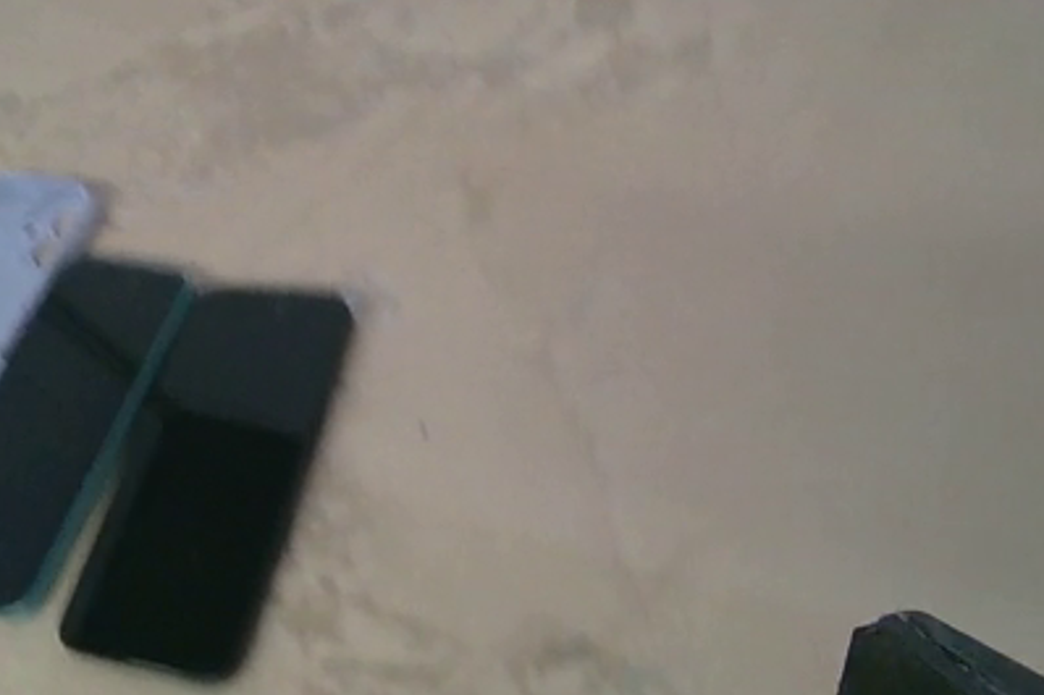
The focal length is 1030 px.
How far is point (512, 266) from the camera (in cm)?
38.4
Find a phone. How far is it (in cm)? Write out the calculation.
Pixel: (171, 591)
Opposite edges: (146, 662), (274, 293)
Size in pixels = sqrt((274 - 146)^2 + (662 - 293)^2) = 391 px
Actual size ≈ 14.1 cm
Distance = focal length * actual size / size in pixels = 1030 * 14.1 / 391 = 37.1 cm
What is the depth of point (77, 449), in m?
0.384
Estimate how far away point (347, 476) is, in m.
0.355
